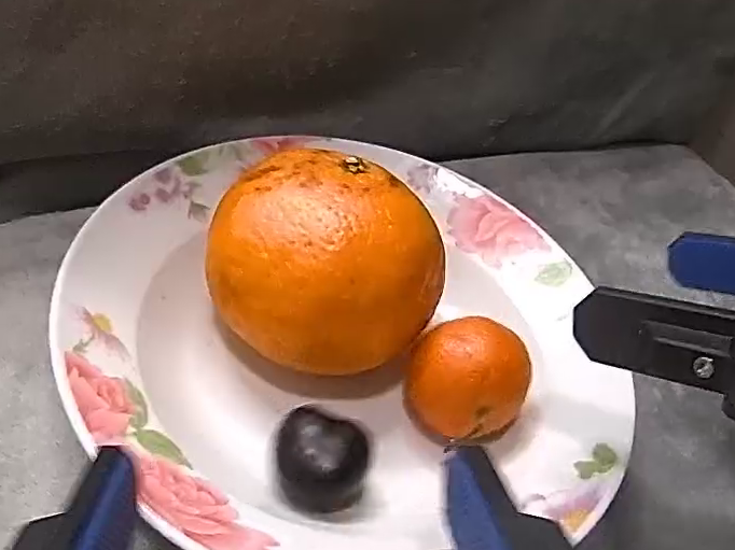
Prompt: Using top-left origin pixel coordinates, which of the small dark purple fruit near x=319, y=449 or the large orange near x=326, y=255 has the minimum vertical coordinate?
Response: the large orange

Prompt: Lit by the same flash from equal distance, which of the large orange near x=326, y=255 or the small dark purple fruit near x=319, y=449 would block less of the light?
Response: the small dark purple fruit

